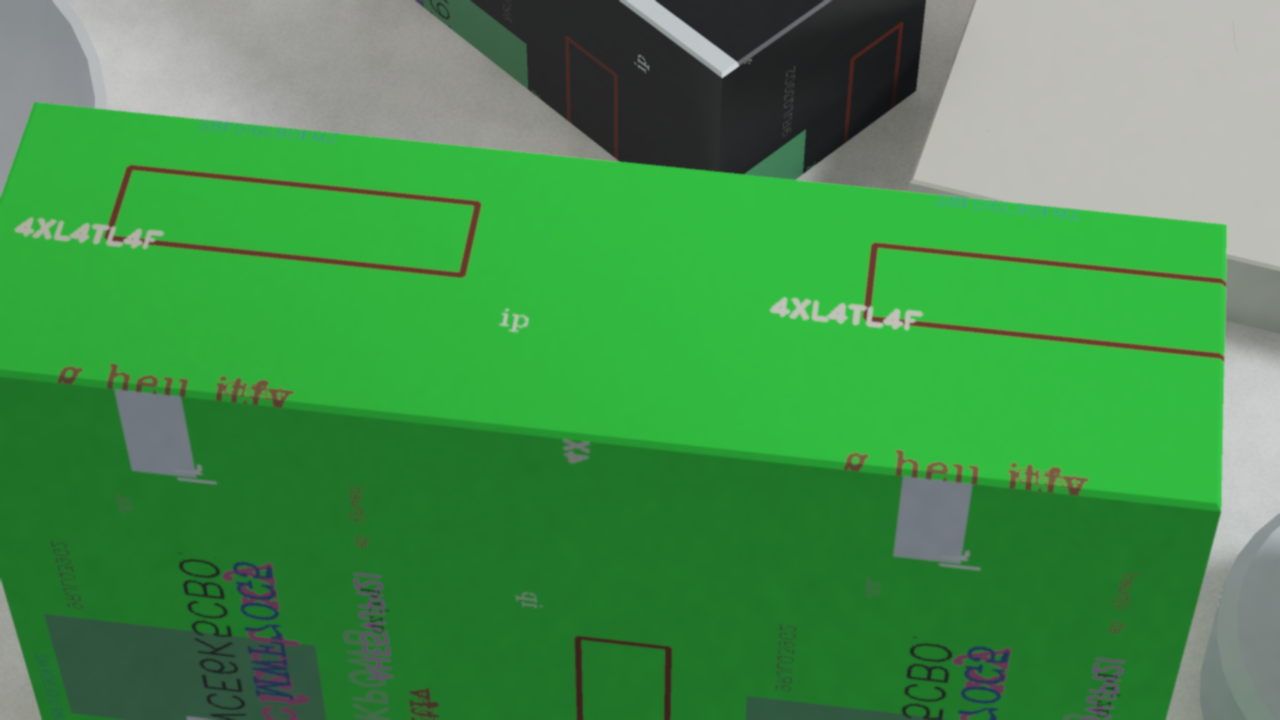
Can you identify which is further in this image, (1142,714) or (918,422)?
(1142,714)

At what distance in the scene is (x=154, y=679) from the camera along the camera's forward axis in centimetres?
51.2

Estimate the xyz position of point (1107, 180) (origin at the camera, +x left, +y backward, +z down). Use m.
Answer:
(-0.124, -0.796, -0.047)

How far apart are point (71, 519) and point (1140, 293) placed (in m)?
0.17

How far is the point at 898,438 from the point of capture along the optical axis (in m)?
0.44

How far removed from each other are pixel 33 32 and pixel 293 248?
373mm

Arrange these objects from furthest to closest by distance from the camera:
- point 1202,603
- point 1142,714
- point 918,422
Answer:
point 1202,603 > point 1142,714 > point 918,422

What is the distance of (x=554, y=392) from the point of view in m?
0.45

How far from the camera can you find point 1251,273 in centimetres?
78.2

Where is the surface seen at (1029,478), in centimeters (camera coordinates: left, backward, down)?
(-5.7, -43.7, 1.7)

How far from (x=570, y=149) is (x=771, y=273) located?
1.251 feet

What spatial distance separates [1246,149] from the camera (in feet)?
2.64

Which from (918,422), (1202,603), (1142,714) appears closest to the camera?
(918,422)

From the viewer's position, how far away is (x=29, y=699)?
72.7 cm

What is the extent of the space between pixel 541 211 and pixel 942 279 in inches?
2.48

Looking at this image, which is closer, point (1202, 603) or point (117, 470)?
point (117, 470)

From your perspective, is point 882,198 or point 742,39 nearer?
point 882,198

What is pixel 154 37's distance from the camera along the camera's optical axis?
864mm

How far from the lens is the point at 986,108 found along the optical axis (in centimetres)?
81.2

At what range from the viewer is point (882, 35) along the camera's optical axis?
2.678 ft

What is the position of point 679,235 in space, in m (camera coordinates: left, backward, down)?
(-0.006, -0.466, -0.019)

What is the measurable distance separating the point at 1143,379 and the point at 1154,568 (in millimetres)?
28

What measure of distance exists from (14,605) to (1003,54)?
1.322 feet
